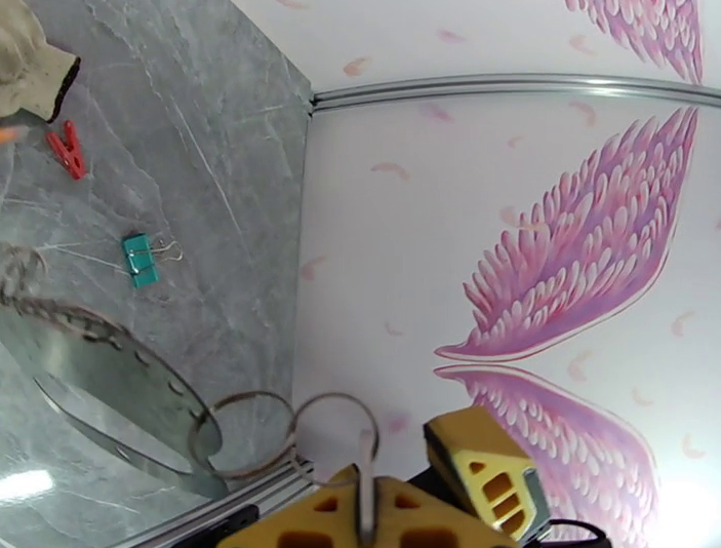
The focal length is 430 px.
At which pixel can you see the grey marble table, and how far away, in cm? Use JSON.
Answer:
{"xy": [175, 84], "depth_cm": 44.4}

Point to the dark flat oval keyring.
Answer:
(114, 356)

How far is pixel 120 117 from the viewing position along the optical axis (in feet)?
1.209

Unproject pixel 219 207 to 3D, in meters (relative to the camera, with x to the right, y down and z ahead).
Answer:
(-0.187, -0.088, 0.547)

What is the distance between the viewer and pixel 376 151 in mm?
841

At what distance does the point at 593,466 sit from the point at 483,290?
39.0cm

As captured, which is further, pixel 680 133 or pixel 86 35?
pixel 680 133

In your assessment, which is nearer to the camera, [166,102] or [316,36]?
[166,102]

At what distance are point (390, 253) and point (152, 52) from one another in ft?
1.794

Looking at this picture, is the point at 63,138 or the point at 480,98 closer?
the point at 63,138

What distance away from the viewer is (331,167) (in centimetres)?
86.4

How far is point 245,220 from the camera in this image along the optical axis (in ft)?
1.986

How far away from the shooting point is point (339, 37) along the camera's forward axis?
669 millimetres

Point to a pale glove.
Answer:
(11, 43)

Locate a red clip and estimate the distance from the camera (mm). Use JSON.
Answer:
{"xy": [65, 152], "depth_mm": 296}

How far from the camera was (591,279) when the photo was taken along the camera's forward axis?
68.4cm

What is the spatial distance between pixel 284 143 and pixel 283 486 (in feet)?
1.933

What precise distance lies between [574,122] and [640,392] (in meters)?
0.526

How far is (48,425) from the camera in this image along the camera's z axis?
11.04 inches

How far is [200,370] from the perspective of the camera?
501mm

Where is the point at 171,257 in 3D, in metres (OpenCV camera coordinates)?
(-0.216, -0.020, 0.458)

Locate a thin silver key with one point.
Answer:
[366, 461]

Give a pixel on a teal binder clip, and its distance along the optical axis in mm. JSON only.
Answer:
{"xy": [138, 259], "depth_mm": 396}
